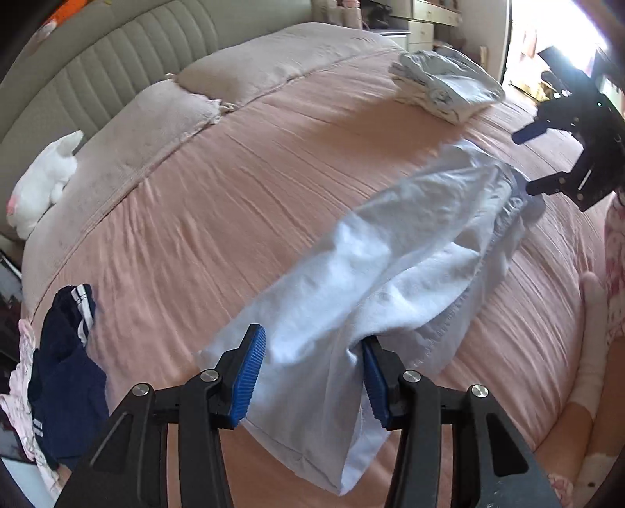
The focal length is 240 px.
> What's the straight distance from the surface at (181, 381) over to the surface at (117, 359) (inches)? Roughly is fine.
4 inches
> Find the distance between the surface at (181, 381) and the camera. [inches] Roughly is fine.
7 inches
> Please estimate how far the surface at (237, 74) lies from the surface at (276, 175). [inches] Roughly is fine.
14 inches
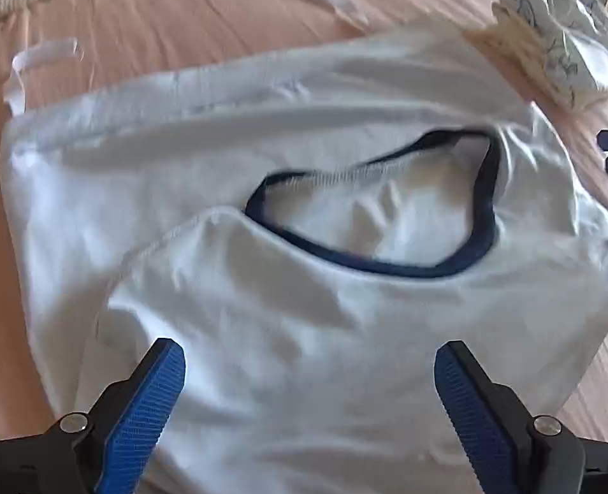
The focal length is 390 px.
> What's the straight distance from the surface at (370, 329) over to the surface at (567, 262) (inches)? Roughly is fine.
7 inches
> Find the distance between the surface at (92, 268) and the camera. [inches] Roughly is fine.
7 inches
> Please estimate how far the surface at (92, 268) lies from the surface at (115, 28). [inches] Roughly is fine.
8 inches
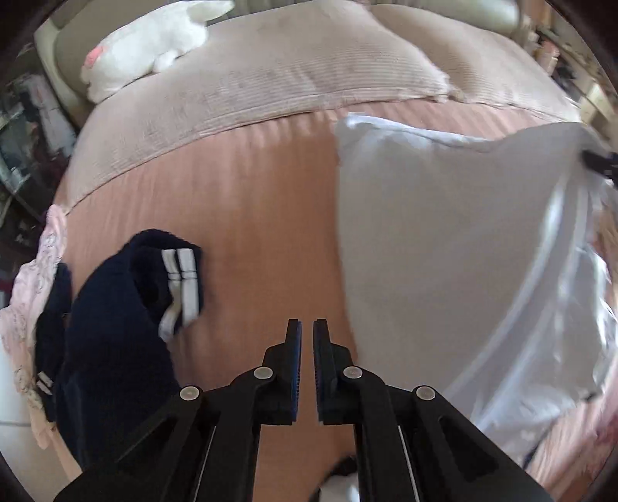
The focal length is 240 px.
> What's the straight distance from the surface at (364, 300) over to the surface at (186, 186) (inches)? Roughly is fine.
9 inches
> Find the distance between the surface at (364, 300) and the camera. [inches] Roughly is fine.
7 inches
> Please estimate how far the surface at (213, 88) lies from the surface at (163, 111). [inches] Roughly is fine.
3 inches
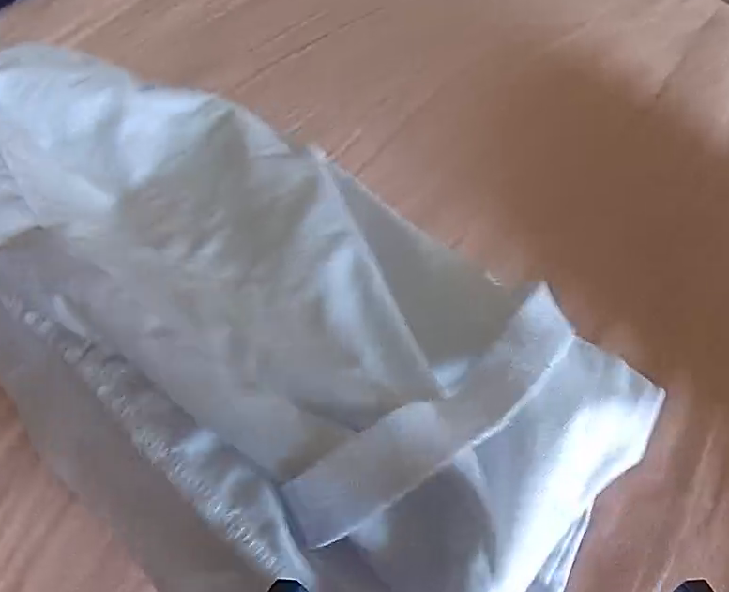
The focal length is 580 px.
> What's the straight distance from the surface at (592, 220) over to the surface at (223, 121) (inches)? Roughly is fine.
6 inches
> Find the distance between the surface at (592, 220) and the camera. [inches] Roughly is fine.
9 inches
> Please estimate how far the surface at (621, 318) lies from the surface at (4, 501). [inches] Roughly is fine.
9 inches
